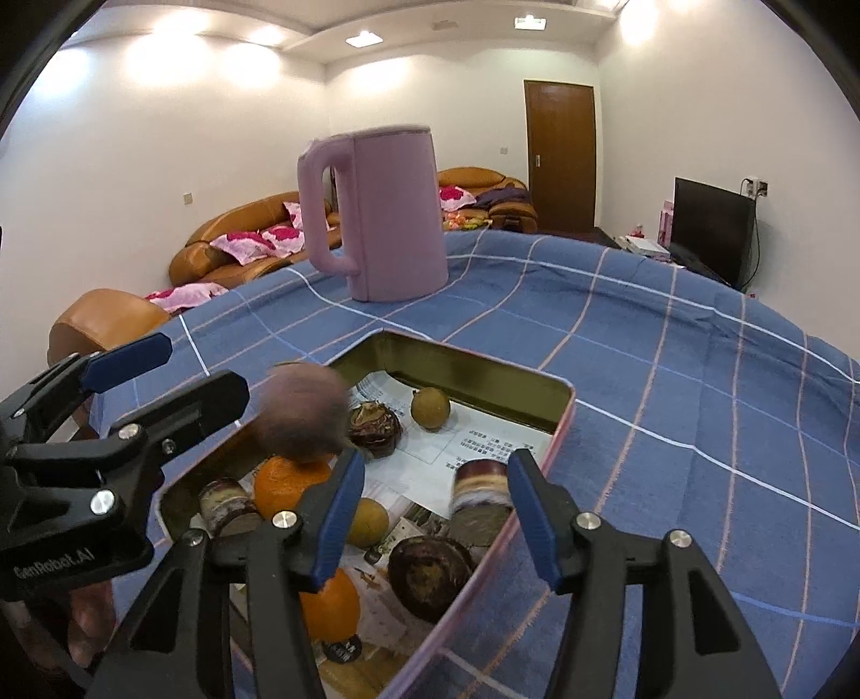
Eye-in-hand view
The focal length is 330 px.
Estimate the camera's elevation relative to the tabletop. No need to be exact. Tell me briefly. The lens's height over the tabletop is 16 centimetres.
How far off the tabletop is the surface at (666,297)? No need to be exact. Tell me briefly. The surface at (666,297) is 4 centimetres above the tabletop.
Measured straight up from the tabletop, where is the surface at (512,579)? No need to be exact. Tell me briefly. The surface at (512,579) is 0 centimetres above the tabletop.
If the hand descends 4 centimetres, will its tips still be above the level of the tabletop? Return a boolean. true
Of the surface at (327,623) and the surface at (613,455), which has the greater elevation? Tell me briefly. Of the surface at (327,623) and the surface at (613,455), the surface at (327,623) is higher.
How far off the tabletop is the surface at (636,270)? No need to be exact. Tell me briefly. Measured up from the tabletop, the surface at (636,270) is at 5 centimetres.
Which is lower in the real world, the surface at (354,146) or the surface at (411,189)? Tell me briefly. The one that's lower is the surface at (411,189).
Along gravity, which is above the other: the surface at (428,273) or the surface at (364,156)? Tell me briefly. The one that's higher is the surface at (364,156).
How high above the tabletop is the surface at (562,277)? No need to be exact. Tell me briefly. Measured up from the tabletop, the surface at (562,277) is at 3 centimetres.
